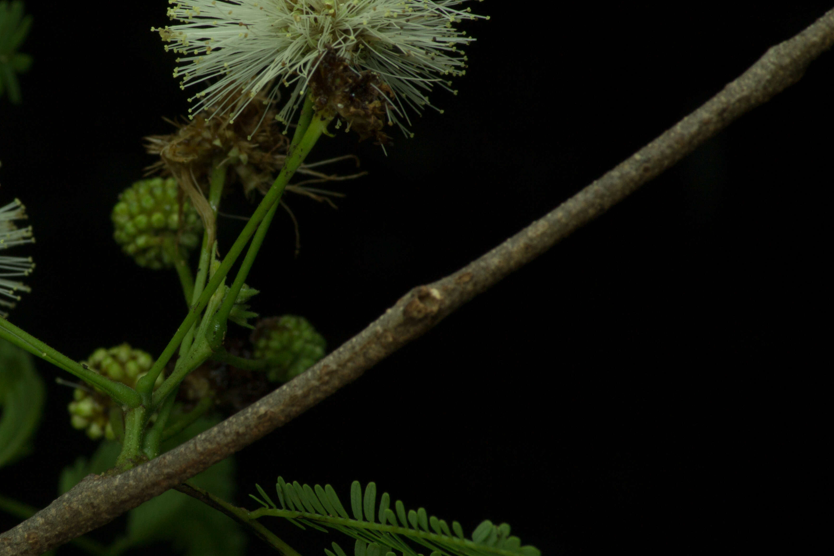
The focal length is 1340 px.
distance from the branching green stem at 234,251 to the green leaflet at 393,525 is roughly 0.7 in
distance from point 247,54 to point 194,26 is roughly 0.2 in
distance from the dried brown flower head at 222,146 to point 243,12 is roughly 0.4 in
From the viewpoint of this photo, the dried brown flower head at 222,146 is 3.5 in away.
